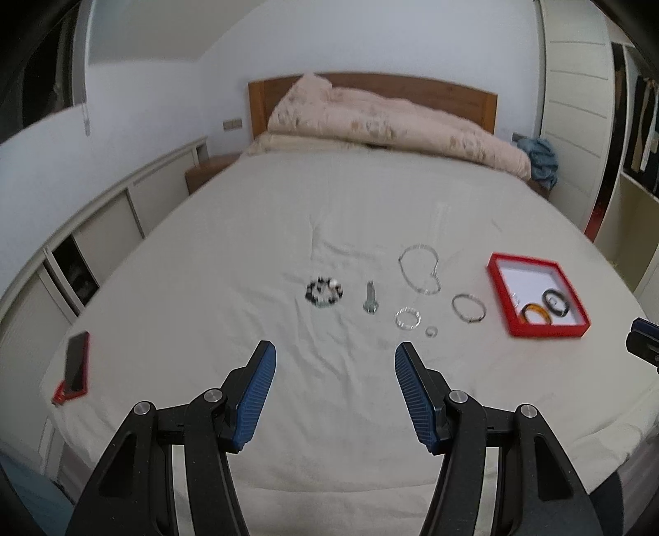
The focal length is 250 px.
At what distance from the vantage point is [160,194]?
4.299ft

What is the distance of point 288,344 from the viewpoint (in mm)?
373

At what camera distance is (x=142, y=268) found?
1.768 ft

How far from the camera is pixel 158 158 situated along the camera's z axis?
3.931 ft

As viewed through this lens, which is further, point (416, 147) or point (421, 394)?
point (416, 147)

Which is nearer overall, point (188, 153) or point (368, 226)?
point (368, 226)

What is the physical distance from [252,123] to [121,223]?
1194 millimetres

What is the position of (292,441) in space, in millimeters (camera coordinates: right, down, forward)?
(-52, 195, 260)

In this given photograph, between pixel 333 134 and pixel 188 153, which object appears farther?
pixel 188 153

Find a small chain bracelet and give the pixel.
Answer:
(407, 318)

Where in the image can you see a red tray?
(576, 330)

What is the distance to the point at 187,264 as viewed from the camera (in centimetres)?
53.8

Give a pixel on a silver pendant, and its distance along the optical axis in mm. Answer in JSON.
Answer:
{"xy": [370, 302], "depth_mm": 435}

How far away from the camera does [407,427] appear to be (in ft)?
0.885

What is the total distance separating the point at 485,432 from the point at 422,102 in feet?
6.413

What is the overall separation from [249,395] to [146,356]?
408 millimetres

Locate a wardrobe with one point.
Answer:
(634,144)

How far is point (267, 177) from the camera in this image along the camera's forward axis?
99.4cm

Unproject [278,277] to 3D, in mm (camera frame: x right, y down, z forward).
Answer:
(-112, -7, 493)

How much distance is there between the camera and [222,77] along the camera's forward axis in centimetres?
133.7

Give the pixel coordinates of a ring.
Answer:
[431, 331]

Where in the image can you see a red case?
[76,366]

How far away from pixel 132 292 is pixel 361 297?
20.94 inches
